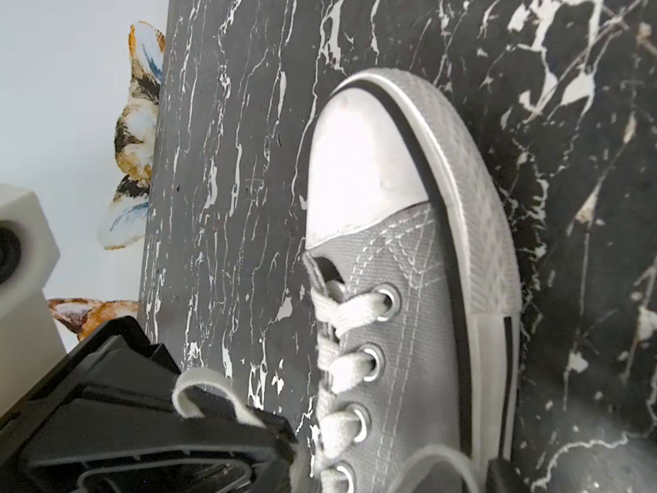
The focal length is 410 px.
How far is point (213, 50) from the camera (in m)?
0.37
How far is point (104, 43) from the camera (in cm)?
53.5
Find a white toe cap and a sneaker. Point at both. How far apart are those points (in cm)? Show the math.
White toe cap: pixel (364, 176), depth: about 12.5 cm
Sneaker: pixel (408, 239), depth: about 11.5 cm
Gap in the image plane: about 2.2 cm
Depth gap = 12.5 - 11.5 = 1.0 cm
Total distance = sqrt(gap in the image plane^2 + depth gap^2) = sqrt(2.2^2 + 1.0^2) = 2.4 cm
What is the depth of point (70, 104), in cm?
52.5
